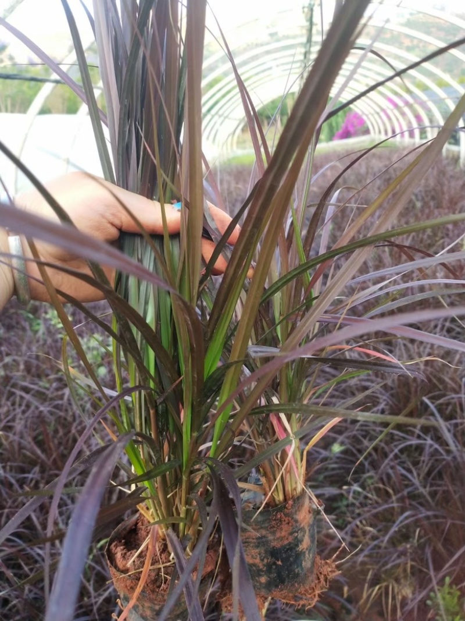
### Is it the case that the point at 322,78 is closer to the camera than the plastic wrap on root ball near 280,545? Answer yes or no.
Yes

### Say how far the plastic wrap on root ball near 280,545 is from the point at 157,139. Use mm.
About 309 millimeters.

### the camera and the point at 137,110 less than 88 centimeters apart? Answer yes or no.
Yes

